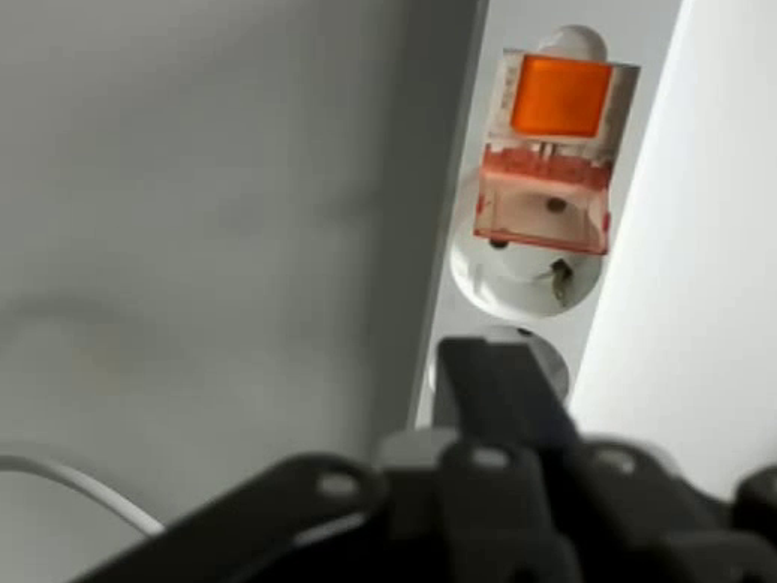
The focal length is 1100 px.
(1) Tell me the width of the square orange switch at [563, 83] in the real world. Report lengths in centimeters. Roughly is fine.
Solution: 2 cm
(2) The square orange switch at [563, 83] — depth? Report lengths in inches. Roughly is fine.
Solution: 11 in
